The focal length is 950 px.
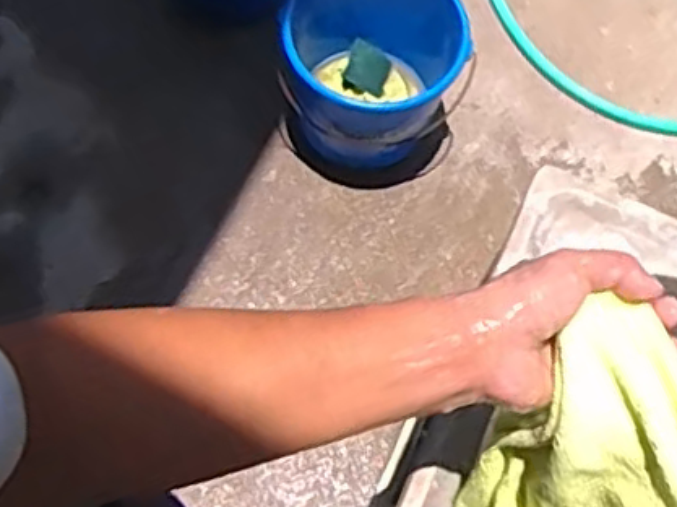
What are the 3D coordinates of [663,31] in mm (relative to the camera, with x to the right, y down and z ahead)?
(567, -387, 1639)

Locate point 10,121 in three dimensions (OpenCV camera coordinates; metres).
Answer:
(-0.532, -0.215, 1.550)

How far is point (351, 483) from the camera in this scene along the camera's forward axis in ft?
4.335

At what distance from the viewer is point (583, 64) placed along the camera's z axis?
162.2cm

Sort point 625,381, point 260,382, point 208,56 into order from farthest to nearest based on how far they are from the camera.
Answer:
point 208,56 → point 625,381 → point 260,382

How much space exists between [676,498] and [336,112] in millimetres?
1024

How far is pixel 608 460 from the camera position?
46.6 centimetres

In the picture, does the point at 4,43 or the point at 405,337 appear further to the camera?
the point at 4,43

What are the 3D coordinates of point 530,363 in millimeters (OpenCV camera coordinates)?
(89, 51, 440)

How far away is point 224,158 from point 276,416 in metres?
1.158

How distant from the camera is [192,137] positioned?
153.9 cm

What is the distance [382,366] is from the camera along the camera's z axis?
0.422 metres

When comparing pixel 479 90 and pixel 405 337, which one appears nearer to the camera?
pixel 405 337

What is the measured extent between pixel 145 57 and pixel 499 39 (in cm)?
60.4

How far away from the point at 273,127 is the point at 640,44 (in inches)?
25.91

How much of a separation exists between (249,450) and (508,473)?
19.3 cm

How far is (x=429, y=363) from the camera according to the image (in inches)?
16.85

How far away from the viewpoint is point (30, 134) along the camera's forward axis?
156.1 centimetres

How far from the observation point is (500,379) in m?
0.436

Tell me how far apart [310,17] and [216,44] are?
6.16 inches

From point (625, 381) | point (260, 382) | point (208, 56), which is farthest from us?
point (208, 56)

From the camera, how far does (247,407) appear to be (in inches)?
16.00

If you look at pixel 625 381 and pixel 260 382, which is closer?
pixel 260 382
